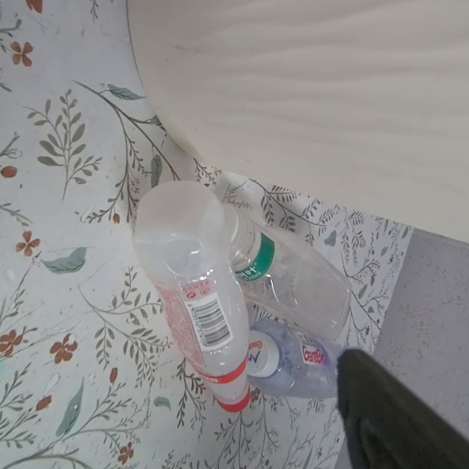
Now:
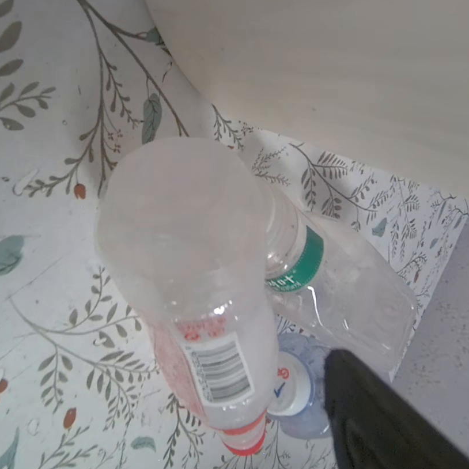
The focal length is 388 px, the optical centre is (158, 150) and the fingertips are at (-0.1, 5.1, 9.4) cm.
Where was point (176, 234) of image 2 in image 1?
[178, 234]
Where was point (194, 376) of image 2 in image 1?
[194, 327]
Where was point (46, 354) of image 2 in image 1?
[99, 326]
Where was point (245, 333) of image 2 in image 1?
[223, 298]
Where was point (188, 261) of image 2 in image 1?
[186, 249]
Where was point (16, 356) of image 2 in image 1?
[82, 326]
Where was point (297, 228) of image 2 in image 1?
[254, 234]
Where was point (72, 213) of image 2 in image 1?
[112, 232]
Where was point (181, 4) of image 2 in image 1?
[174, 105]
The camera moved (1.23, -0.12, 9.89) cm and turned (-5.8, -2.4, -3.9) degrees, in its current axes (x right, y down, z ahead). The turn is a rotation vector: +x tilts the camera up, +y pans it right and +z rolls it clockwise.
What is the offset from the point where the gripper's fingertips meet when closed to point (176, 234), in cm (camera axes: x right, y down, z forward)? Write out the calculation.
Match in image 1: (178, 234)
Lens distortion: small, but non-square pixels can throw off triangulation
Depth ≈ 11.5 cm
Right of the camera ≈ 0.5 cm
Down from the camera ≈ 2.3 cm
Offset = (right, down, depth) - fingertips = (0.5, 2.3, 11.5) - (-0.1, 5.1, 9.4) = (0.6, -2.8, 2.1) cm
Would the fingertips close on that exact spot? no
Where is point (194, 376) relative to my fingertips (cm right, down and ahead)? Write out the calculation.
Match in image 1: (194, 327)
Lens distortion: small
With the camera's turn undone = (194, 327) rotated by (5.8, 2.4, 3.9) degrees = (198, 285)
Shift in y = 285 - 376 = -91 px
Pixels from centre = 285 - 150 = 135 px
Depth = (focal length * move down - pixels from centre * move ahead) / shift = (388 * (-0.12) - 135 * 9.89) / (-91) = (-46.56 - 1335.15) / (-91) = -1381.71 / (-91) = 15.2 cm
Right of the camera ≈ 1.4 cm
Down from the camera ≈ 8.3 cm
Offset = (right, down, depth) - fingertips = (1.4, 8.3, 15.2) - (-0.1, 5.1, 9.4) = (1.5, 3.2, 5.8) cm
Would the fingertips close on that exact spot? no
